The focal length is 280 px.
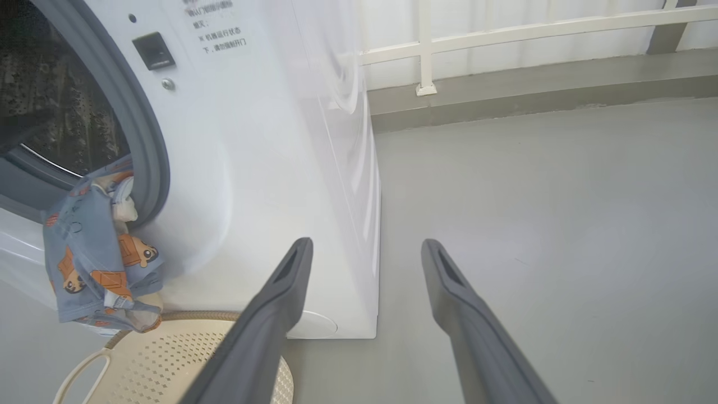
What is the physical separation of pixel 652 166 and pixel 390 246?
2.201ft

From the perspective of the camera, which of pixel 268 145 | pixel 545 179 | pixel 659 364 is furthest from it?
pixel 545 179

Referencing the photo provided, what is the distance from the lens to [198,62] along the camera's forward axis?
17.3 centimetres

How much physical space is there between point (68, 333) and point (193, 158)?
2.245ft

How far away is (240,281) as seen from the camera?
351 millimetres

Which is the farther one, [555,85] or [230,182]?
[555,85]

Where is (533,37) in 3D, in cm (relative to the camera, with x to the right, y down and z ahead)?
(58.5, -63.3, 89.4)

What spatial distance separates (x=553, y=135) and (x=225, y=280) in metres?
0.946

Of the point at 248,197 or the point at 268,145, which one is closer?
the point at 268,145

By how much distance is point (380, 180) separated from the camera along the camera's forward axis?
820mm

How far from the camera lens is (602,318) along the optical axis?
1.397 ft

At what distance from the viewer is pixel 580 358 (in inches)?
15.49

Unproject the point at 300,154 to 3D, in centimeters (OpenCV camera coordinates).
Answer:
(-4.6, -5.6, 21.7)

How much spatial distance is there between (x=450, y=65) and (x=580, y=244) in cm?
84.0

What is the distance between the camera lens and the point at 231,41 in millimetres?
165

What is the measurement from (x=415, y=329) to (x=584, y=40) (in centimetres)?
120.6

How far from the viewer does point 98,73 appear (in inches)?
7.73

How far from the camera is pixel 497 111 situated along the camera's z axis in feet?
3.061

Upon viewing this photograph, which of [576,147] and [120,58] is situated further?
[576,147]

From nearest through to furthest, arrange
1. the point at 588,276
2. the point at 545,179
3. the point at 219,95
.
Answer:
the point at 219,95, the point at 588,276, the point at 545,179

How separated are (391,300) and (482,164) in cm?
49.7

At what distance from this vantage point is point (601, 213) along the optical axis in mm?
571

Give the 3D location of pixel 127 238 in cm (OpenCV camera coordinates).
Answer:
(-25.3, 1.4, 29.2)
